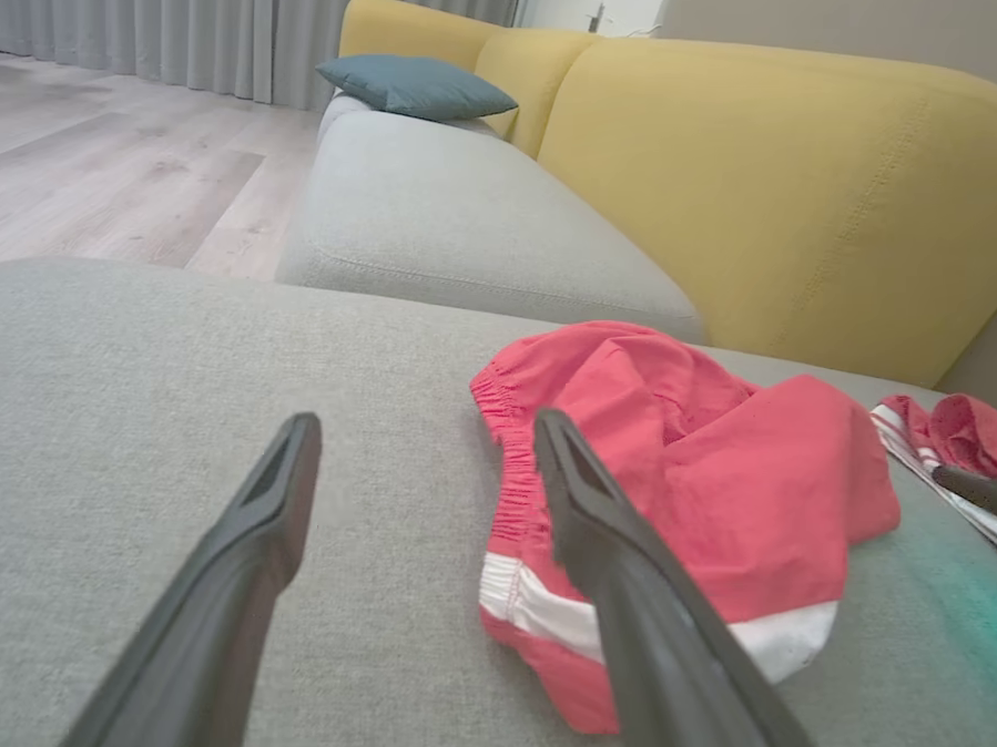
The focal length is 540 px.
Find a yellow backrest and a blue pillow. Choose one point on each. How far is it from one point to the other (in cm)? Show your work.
Yellow backrest: pixel (767, 181), depth ≈ 69.6 cm
Blue pillow: pixel (413, 85), depth ≈ 155.4 cm
Difference across the image ≈ 76.5 cm
Depth difference = 155.4 − 69.6 = 85.8 cm
Total distance = √(difference across the image² + depth difference²) = √(76.5² + 85.8²) = 115.0 cm
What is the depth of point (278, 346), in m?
0.349
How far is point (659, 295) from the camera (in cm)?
71.0
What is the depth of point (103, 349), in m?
0.312
